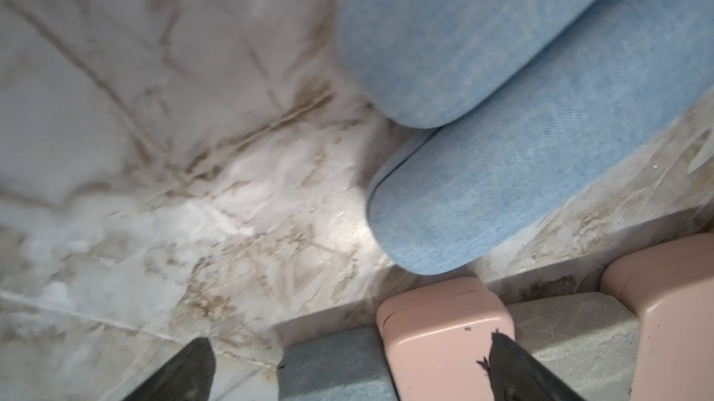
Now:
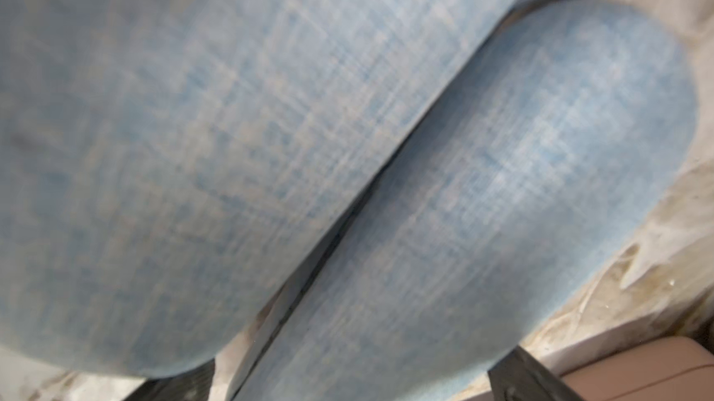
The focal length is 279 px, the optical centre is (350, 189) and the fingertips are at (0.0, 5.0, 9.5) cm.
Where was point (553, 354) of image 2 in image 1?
[621, 231]
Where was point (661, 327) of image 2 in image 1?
[699, 224]
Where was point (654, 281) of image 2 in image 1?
[709, 172]
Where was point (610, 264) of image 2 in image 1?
[688, 144]
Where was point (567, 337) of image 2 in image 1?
[637, 214]
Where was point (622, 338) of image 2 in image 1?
[672, 228]
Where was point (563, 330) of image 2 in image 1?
[636, 205]
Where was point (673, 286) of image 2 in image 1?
out of view
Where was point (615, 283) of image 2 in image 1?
[685, 165]
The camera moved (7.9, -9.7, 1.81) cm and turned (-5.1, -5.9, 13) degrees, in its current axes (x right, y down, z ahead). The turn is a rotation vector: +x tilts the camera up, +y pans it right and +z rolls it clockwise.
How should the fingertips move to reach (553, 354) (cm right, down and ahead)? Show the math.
Same point in image 1: (621, 231)
Lens distortion: small
Corrected for the turn = (621, 231) rotated by (5.1, 5.9, -13) degrees = (683, 137)
Shift in y = 137 - 354 = -217 px
Pixels from centre = 137 - 189 = -52 px
Depth = (focal length * move down - pixels from centre * move ahead) / shift = (279 * (-9.7) - (-52) * 1.81) / (-217) = (-2706.3 - (-94.12)) / (-217) = -2612.18 / (-217) = 12.0 cm
Right of the camera ~ 8.8 cm
Down from the camera ~ 6.6 cm
Offset = (right, down, depth) - fingertips = (8.8, 6.6, 12.0) - (0.0, 5.0, 9.5) = (8.8, 1.6, 2.5) cm
Between the fingers? no
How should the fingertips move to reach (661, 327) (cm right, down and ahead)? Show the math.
Same point in image 1: (699, 224)
Lens distortion: small
Corrected for the turn = (699, 224) rotated by (5.1, 5.9, -13) degrees = (782, 107)
Shift in y = 107 - 327 = -220 px
Pixels from centre = 107 - 189 = -82 px
Depth = (focal length * move down - pixels from centre * move ahead) / shift = (279 * (-9.7) - (-82) * 1.81) / (-220) = (-2706.3 - (-148.42)) / (-220) = -2557.88 / (-220) = 11.6 cm
Right of the camera ~ 13.0 cm
Down from the camera ~ 5.4 cm
Offset = (right, down, depth) - fingertips = (13.0, 5.4, 11.6) - (0.0, 5.0, 9.5) = (13.0, 0.4, 2.1) cm
Between the fingers? no
